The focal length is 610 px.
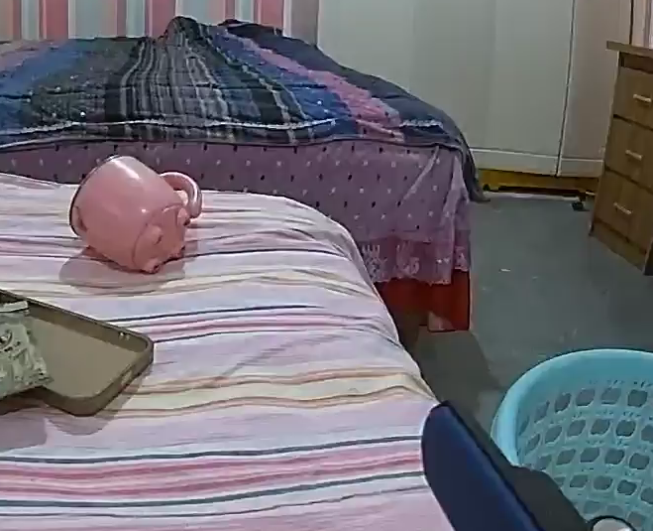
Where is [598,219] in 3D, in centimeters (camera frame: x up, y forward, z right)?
(15.6, 223.0, 108.0)

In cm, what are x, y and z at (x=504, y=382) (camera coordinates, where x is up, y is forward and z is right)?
(-25.2, 128.3, 39.8)

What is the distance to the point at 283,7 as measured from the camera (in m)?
2.798

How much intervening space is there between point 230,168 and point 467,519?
0.958m

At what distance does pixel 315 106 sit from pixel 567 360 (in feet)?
2.750

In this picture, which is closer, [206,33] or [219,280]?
[219,280]

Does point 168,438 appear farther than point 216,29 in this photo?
No

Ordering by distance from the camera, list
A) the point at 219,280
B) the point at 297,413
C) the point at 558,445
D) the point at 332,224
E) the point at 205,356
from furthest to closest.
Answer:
the point at 332,224 → the point at 219,280 → the point at 558,445 → the point at 205,356 → the point at 297,413

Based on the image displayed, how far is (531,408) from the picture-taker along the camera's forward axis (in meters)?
0.347

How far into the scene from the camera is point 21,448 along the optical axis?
0.852 ft

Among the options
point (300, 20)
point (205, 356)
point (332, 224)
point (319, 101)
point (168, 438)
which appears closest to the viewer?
point (168, 438)

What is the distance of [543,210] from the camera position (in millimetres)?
2484

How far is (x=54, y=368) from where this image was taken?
0.319m

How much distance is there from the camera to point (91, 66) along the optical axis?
4.609ft

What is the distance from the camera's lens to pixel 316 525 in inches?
9.64

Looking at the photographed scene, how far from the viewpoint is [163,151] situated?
0.981m

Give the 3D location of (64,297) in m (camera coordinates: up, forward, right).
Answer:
(-0.024, 0.402, -0.183)

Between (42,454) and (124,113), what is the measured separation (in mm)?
846

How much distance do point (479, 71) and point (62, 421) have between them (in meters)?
2.505

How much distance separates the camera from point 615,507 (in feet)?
1.347

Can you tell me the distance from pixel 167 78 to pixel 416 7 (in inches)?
58.36

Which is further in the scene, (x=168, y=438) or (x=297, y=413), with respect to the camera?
(x=297, y=413)

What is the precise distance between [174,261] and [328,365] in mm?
178
